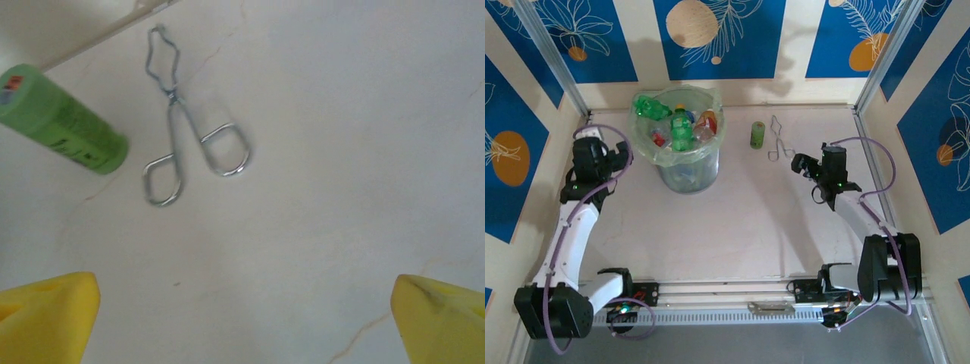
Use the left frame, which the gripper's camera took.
Prompt: Give me the in-plane correction for aiming the gripper at the short olive-green cylinder @ (63, 122). (in cm) A rough figure will do. Just the number. Use signs: + is right and down.
Response: -15, -1

Prompt: What's the depth of the short olive-green cylinder @ (63, 122) in this frame (cm)? A rough figure will do. Just the number.
Response: 24

